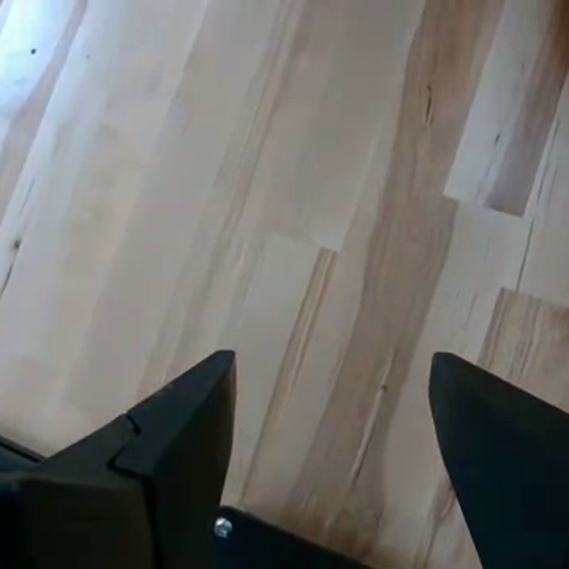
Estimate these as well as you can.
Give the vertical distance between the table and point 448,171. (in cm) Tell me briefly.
Its height is 0.0 cm.
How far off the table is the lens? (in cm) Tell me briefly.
It's 29.2 cm up.
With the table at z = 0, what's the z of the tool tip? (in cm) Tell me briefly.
I'd estimate 18.1 cm.
